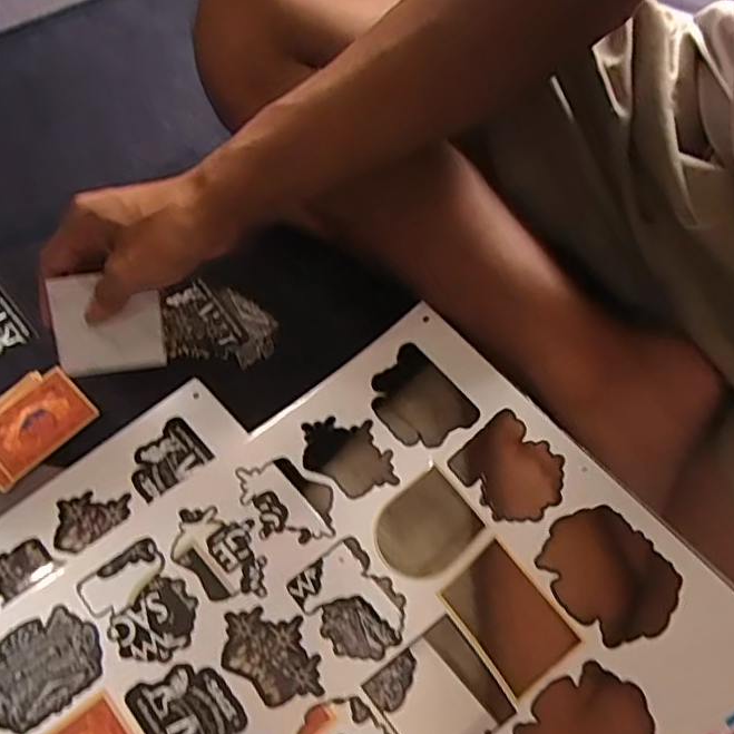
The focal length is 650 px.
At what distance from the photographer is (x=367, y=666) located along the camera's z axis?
40.6 cm

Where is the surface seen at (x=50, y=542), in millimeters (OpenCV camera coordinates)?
(-216, 122, 423)

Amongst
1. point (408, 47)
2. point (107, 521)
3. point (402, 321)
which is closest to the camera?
point (408, 47)

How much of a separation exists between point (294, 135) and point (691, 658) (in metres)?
0.350

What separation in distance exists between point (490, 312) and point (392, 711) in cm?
27.3

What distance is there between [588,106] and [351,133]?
16.4 centimetres

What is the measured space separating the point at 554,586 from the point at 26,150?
1.915 ft

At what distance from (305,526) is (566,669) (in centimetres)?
18.7

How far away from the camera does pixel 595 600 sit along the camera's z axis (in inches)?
14.17

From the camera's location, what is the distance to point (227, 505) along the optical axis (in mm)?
440

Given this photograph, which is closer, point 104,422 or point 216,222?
point 216,222

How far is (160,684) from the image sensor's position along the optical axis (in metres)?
0.391

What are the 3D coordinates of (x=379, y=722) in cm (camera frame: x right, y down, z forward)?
(0.7, 22.9, 39.4)

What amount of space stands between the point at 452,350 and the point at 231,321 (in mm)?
186

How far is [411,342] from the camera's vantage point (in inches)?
19.16

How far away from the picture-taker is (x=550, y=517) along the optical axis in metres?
0.391

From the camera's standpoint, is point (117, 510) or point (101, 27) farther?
point (101, 27)

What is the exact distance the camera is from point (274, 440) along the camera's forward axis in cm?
46.3

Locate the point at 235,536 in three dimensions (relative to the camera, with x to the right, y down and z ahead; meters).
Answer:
(-0.091, 0.119, 0.433)

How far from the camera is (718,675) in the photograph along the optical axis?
310 mm

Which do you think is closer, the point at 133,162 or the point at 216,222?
the point at 216,222

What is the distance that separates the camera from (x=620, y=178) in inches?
17.89

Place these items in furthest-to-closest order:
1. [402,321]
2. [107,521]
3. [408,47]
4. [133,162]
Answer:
[133,162] → [402,321] → [107,521] → [408,47]
